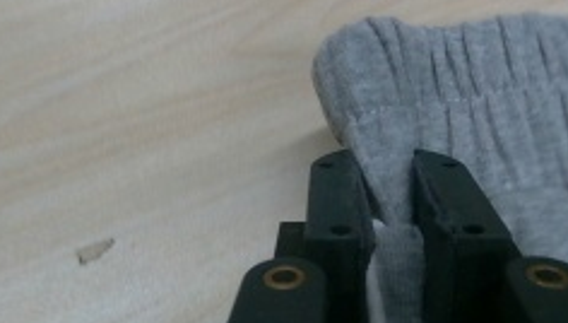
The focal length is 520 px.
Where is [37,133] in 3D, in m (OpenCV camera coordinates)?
(-0.062, -0.007, 0.140)

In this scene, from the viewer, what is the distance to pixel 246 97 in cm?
14.3

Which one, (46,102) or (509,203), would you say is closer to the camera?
(509,203)

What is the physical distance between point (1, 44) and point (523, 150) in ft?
0.45

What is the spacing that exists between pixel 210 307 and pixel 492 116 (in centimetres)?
7.7

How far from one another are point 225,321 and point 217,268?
0.01 m

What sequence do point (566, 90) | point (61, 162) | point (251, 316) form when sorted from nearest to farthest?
point (251, 316)
point (566, 90)
point (61, 162)

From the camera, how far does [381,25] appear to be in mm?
99

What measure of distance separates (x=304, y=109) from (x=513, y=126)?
0.06m

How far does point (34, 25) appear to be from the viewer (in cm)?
15.1

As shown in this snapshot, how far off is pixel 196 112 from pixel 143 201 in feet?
0.09

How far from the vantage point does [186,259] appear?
0.13 meters

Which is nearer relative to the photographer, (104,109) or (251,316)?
(251,316)

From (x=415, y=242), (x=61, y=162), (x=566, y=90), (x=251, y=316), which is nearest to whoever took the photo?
(x=251, y=316)

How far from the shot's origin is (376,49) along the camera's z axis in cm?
10.0

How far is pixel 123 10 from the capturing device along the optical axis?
15.2cm

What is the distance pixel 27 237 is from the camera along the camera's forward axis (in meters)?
0.13

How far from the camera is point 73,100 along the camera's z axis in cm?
14.3

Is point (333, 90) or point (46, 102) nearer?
point (333, 90)

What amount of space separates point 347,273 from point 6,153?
103mm

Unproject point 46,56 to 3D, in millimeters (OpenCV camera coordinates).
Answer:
(-63, -28, 147)

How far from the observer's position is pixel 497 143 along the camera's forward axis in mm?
104

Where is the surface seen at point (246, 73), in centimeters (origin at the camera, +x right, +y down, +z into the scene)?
(-1.0, -2.4, 14.5)
